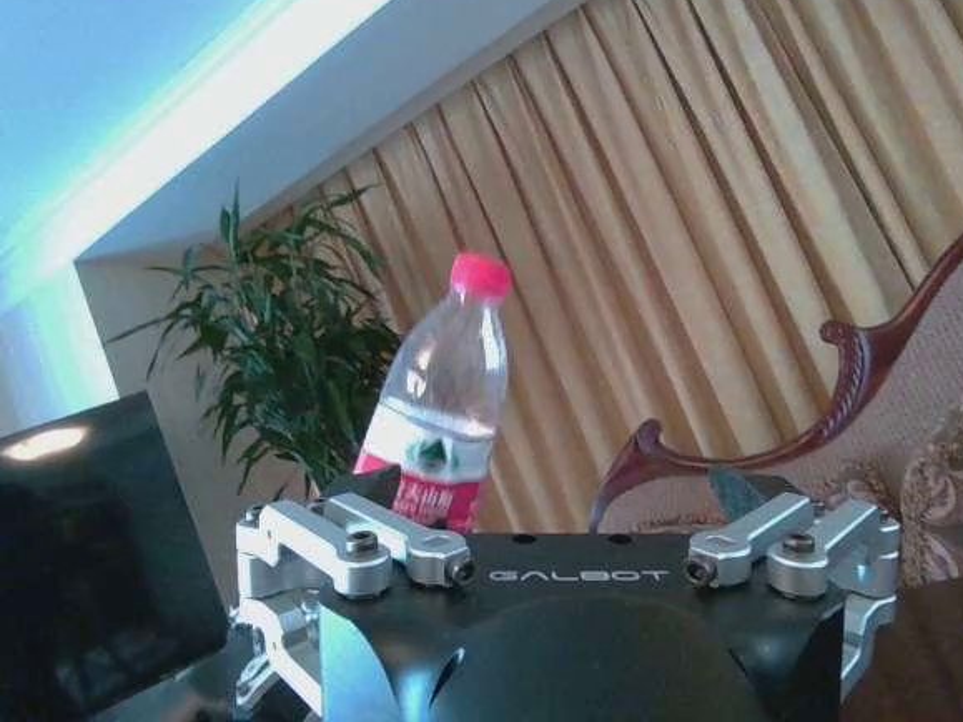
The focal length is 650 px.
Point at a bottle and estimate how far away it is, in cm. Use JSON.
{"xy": [434, 423], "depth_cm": 32.8}
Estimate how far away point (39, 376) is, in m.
2.679
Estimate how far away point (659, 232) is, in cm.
234.0
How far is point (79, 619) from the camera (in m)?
2.096
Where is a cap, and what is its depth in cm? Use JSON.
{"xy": [478, 273], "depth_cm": 34.2}
